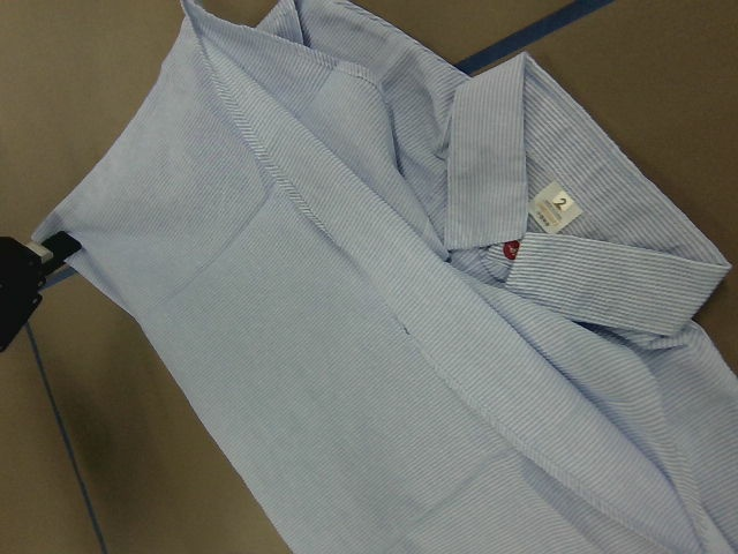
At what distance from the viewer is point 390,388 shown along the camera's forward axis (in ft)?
1.180

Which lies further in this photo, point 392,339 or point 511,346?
point 392,339

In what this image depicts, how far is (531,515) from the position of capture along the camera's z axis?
0.319 meters

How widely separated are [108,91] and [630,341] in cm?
47.0

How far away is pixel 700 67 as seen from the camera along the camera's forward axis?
0.276 meters

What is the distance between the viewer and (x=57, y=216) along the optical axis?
0.475m

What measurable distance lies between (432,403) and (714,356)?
0.161m

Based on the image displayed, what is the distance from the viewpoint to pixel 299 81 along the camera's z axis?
362 mm

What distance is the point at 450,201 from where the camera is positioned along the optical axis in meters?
0.331

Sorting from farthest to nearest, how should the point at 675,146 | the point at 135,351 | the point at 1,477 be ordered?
the point at 1,477 > the point at 135,351 > the point at 675,146

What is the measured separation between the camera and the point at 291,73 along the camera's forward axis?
362mm

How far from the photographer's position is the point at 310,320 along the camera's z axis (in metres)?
0.386

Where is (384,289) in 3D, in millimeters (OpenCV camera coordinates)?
(9, 9, 351)

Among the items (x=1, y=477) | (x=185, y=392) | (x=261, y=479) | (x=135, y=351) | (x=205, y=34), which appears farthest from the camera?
(x=1, y=477)

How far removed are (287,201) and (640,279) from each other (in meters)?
0.231

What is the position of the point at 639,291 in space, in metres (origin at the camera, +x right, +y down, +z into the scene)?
(0.148, 0.009, 0.293)

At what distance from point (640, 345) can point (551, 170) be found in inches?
4.37

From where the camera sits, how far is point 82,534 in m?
0.631

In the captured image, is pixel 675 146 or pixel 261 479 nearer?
pixel 675 146

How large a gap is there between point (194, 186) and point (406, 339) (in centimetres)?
20.6

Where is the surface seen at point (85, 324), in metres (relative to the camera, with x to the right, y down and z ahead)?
(-0.297, 0.052, 0.557)

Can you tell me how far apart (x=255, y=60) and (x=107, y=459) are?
45.6cm

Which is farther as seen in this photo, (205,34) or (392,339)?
(205,34)
